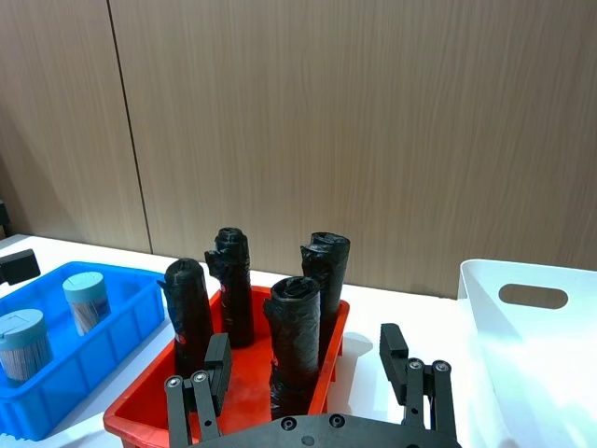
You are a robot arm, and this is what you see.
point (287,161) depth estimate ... 0.599m
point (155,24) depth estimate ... 0.588m
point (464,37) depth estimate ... 0.460m
